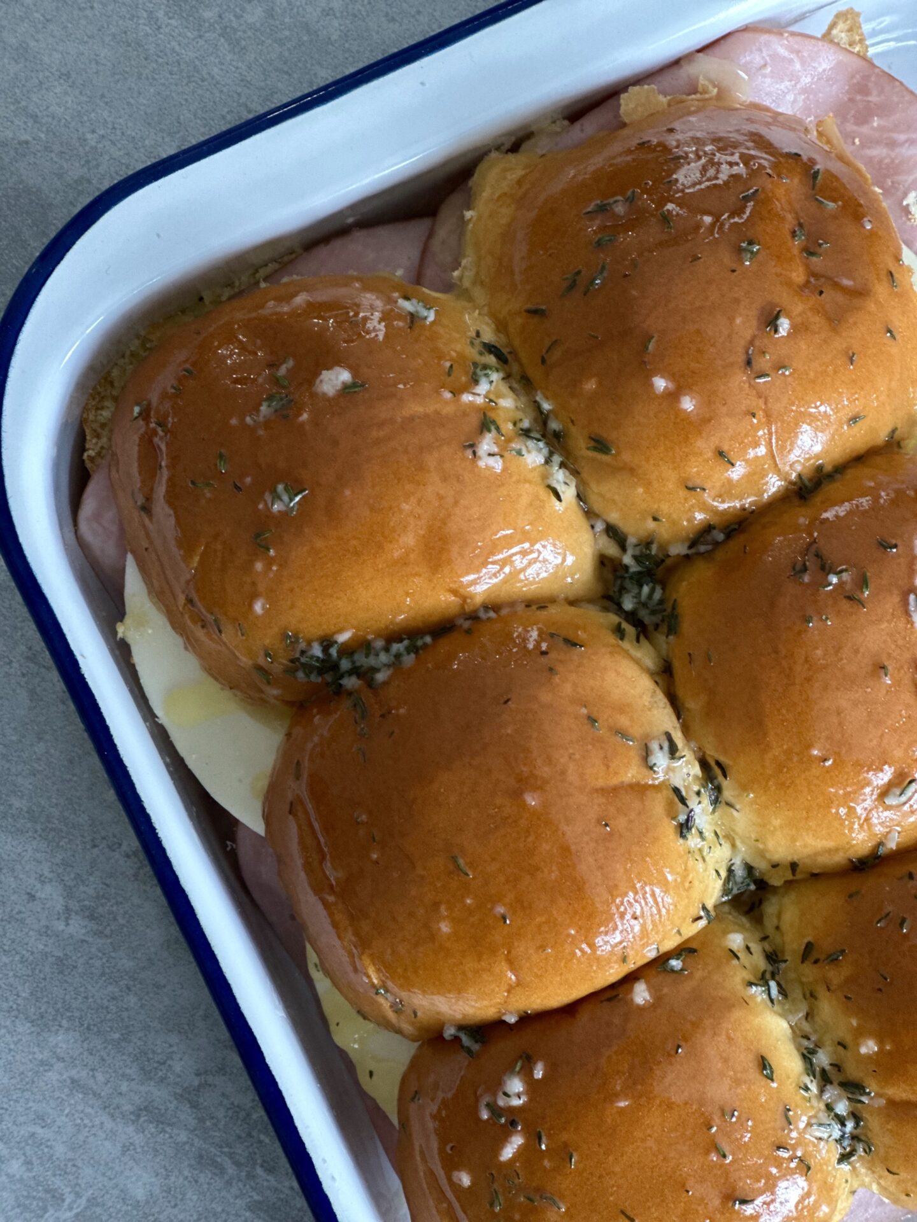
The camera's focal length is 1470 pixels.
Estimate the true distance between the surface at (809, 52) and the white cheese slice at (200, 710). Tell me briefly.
That's roughly 5.3 in.
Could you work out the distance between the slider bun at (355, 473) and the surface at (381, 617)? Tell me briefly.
approx 0.8 in
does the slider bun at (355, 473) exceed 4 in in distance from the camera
yes
